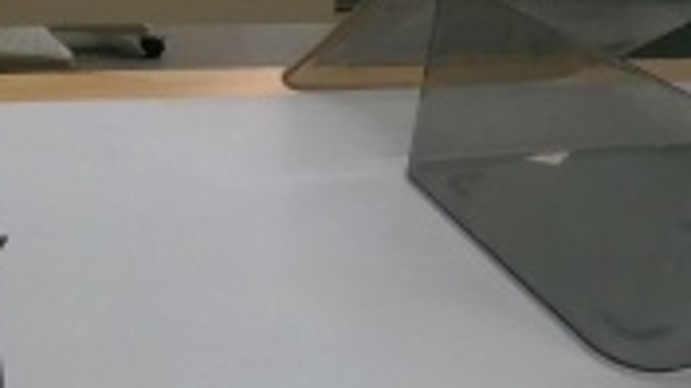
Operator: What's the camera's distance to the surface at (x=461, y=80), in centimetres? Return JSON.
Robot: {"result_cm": 35.4}
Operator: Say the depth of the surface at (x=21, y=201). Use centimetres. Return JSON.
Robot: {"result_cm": 33.2}
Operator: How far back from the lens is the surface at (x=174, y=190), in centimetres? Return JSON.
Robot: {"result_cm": 35.9}
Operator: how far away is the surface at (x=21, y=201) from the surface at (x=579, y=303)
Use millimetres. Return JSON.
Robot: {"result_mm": 217}
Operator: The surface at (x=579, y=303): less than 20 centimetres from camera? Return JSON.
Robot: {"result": false}
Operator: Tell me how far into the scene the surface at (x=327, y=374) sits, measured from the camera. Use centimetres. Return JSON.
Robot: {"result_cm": 26.7}
